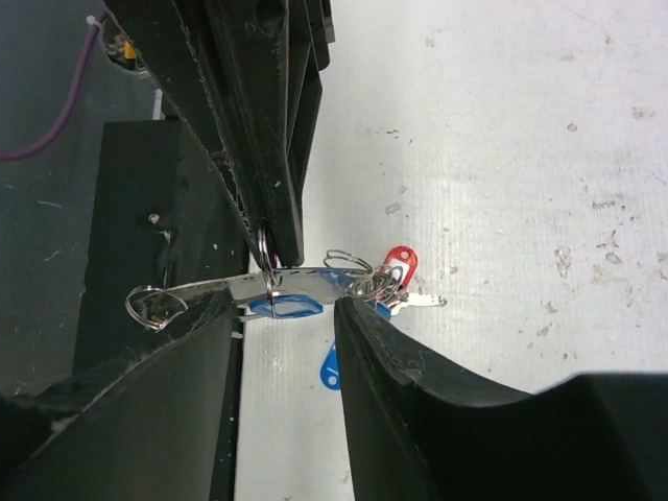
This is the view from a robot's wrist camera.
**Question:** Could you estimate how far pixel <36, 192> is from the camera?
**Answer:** 0.370 m.

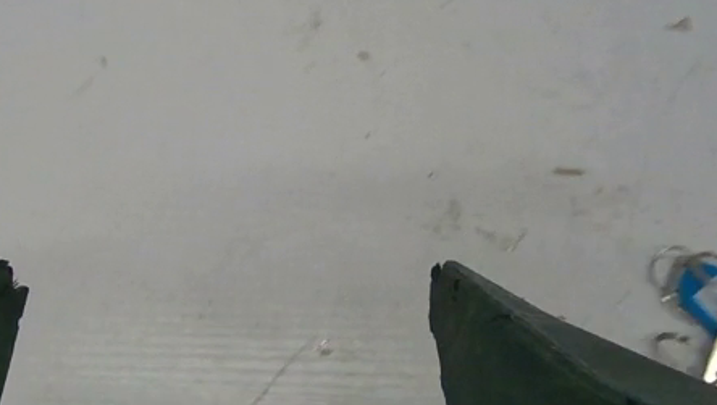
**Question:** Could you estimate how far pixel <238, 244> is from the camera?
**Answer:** 0.276 m.

